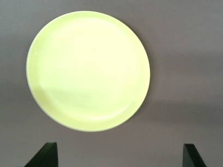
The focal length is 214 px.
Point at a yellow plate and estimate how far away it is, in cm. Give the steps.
Pixel: (88, 71)
Opposite edges: (26, 71), (149, 71)
Size in the image = 149 - 26 = 123 px
Actual size ~ 18.8 cm
Depth = focal length * actual size / size in the image = 214 * 18.8 / 123 = 32.7 cm
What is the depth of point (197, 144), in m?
0.35
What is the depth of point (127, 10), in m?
0.32
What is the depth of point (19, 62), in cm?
33.6
